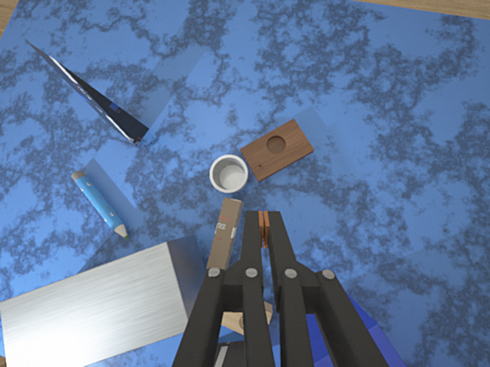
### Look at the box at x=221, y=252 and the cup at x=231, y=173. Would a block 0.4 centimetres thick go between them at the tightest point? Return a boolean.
true

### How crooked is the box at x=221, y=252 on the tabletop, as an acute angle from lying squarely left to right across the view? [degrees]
76

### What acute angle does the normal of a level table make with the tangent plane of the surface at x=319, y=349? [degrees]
0

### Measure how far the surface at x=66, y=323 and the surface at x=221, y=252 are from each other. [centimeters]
18.4

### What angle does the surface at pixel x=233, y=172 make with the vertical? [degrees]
90

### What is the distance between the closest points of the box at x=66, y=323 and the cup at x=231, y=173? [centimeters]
7.8

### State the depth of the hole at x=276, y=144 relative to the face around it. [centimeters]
1.0

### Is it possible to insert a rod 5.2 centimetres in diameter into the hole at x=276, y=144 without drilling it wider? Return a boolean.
false

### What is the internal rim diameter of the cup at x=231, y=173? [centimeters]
4.6

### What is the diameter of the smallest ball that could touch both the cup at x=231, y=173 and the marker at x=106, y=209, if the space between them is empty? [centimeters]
16.0

